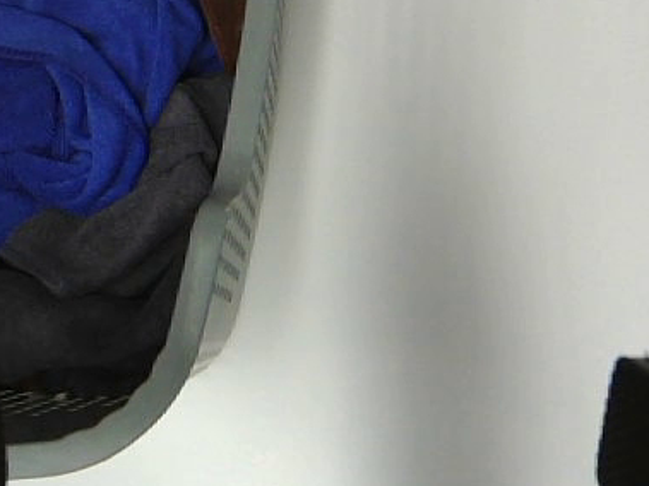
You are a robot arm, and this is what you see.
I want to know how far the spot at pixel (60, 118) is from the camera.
38.0 cm.
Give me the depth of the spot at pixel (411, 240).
43.5 cm.
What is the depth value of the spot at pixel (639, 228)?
43.6 cm.
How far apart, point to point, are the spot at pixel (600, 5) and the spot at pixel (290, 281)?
22.1 cm.
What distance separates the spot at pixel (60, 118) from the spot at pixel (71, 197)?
3.9 cm.
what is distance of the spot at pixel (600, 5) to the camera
45.2 cm.
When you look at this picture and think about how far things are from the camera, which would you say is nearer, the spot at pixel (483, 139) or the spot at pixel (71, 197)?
The spot at pixel (71, 197).
